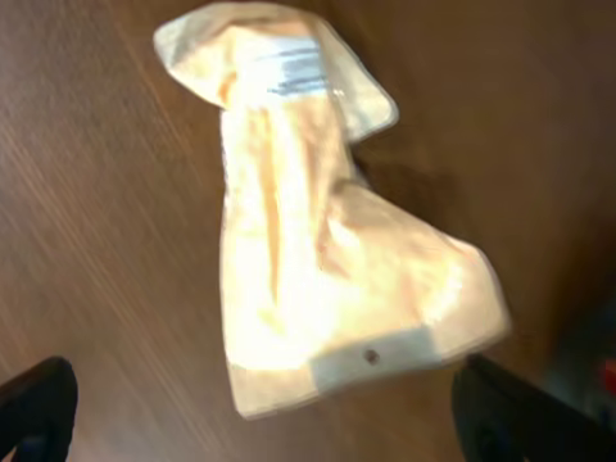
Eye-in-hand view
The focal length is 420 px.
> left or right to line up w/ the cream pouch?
right
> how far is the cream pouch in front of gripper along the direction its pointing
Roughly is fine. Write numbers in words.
one hundred seven millimetres
